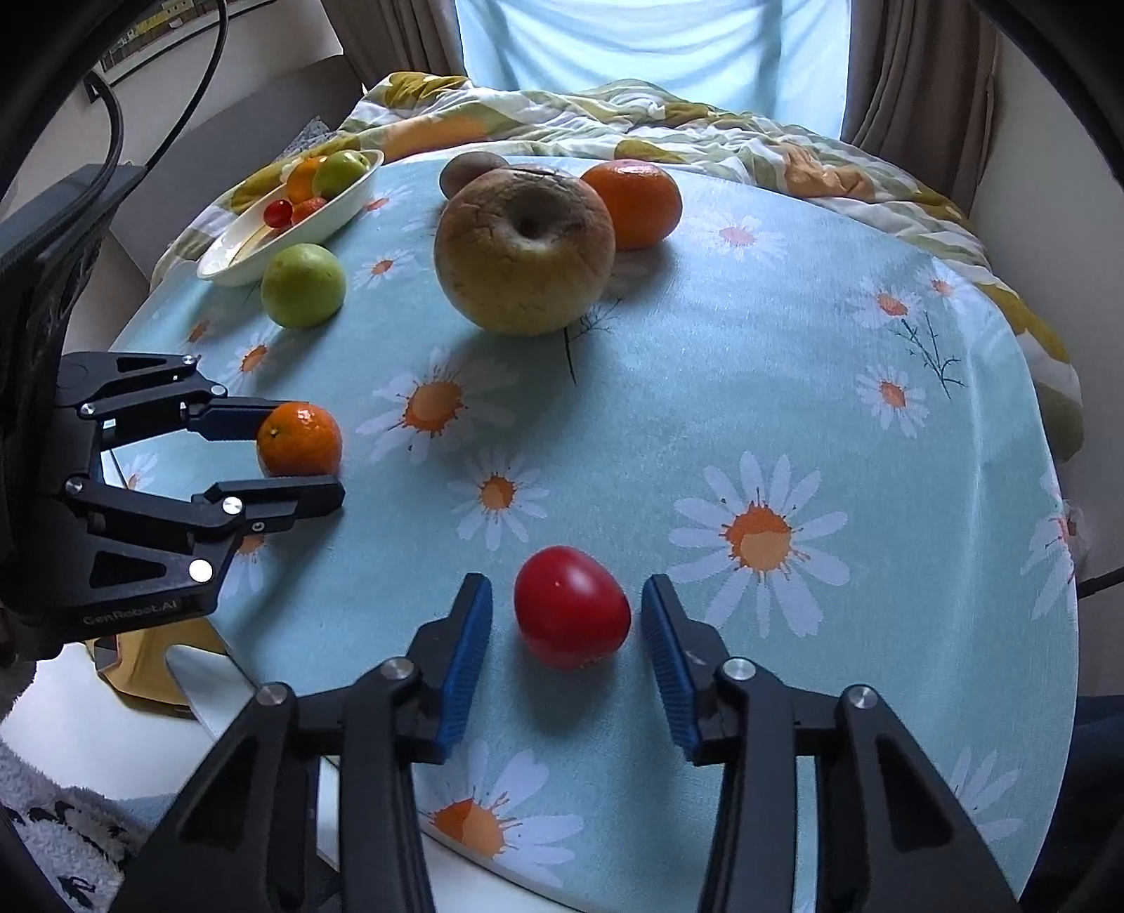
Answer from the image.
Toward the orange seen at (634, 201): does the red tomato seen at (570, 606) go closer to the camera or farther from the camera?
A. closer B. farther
B
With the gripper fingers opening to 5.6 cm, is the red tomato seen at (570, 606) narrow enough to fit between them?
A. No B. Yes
B
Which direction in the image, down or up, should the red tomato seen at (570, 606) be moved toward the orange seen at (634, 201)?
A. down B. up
B
